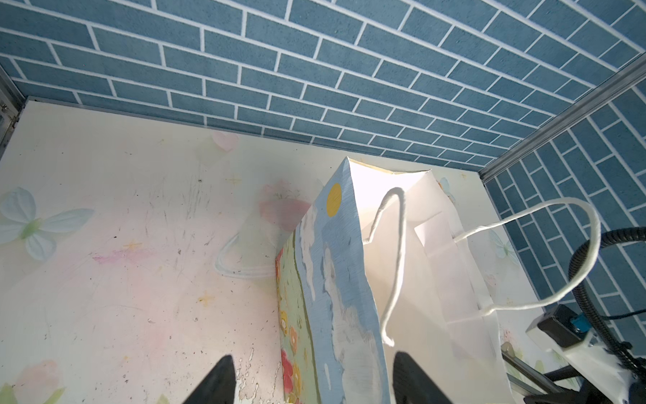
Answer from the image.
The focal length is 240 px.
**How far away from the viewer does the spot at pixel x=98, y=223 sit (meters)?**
The spot at pixel x=98, y=223 appears at a camera distance of 0.366 m.

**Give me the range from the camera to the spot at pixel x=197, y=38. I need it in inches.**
The spot at pixel x=197, y=38 lies at roughly 15.8 in from the camera.

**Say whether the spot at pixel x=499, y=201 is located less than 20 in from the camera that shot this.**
No.

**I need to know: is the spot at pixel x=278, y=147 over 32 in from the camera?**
No.

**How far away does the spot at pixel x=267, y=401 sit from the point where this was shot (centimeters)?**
The spot at pixel x=267, y=401 has a depth from the camera of 33.1 cm.

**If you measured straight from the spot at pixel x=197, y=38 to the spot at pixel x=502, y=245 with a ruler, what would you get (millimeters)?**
The distance of the spot at pixel x=197, y=38 from the spot at pixel x=502, y=245 is about 864 mm.

